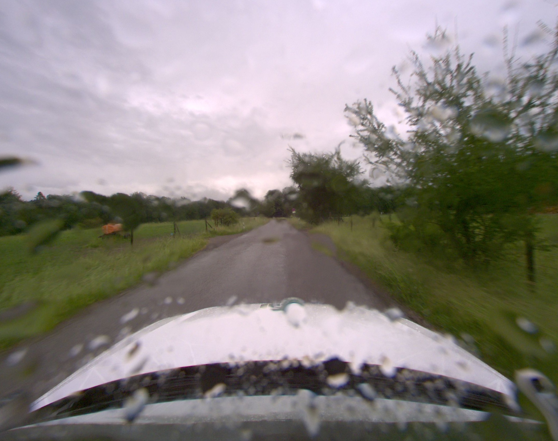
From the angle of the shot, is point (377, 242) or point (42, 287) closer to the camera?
point (42, 287)

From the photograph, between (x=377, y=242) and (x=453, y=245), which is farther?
(x=377, y=242)

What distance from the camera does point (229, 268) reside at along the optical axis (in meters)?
6.87

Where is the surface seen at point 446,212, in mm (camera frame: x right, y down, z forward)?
(3132, -150, 4679)

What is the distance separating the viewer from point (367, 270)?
247 inches

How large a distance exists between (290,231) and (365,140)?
1472cm

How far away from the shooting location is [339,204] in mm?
25187

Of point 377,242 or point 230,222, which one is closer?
point 377,242

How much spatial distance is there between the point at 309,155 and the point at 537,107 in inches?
784

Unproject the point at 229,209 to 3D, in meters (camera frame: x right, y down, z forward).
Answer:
(-5.51, -1.17, 27.45)

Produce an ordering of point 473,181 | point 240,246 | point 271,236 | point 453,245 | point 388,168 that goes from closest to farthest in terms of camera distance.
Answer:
point 473,181 → point 453,245 → point 388,168 → point 240,246 → point 271,236

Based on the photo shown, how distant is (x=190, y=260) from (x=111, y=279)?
9.25 ft

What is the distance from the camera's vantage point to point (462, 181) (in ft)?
14.8

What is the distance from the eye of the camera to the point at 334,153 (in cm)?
2190

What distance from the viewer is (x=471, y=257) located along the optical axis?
205 inches

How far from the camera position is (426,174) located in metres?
5.29

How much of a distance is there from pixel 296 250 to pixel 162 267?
4.66m

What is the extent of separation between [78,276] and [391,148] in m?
8.86

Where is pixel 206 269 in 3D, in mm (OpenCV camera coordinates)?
(-2006, 1330, 6910)

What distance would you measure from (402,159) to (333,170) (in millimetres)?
17061

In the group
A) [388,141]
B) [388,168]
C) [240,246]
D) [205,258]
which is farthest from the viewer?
[240,246]

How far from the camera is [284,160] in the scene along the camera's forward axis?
26.6m

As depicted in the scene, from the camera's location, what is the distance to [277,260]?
24.8 feet
